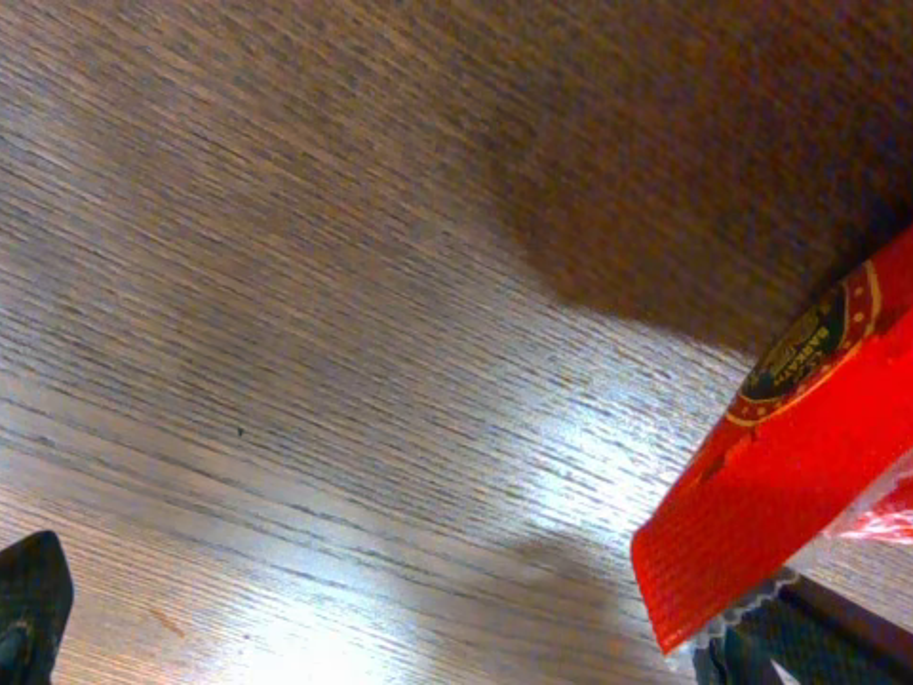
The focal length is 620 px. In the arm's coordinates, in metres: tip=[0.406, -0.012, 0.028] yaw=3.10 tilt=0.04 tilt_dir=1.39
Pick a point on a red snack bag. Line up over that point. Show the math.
Red snack bag: at (841, 446)
Spot straight below the gripper: (373, 422)
Offset right in the image ≈ 0.056 m
Offset up in the image ≈ 0.030 m (as if seen from straight overhead; perspective puts the point's pixel below the landing spot)
Image right, in the arm's axes = (cos(yaw), sin(yaw)) = (cos(3.10), sin(3.10)) = (-0.999, 0.042)
Image up, in the arm's axes = (-sin(yaw), cos(yaw)) = (-0.042, -0.999)
Move = offset right · image right + offset up · image up = 0.056 · (-0.999, 0.042) + 0.030 · (-0.042, -0.999) = (-0.057, -0.028) m
Goal = tip + move = (0.406, -0.012) + (-0.057, -0.028) = (0.349, -0.040) m
Distance to move = √((-0.057)² + (-0.028)²) = 0.064 m
Lined up before moving (within 0.02 m)? 0.064 ≥ 0.02, so no
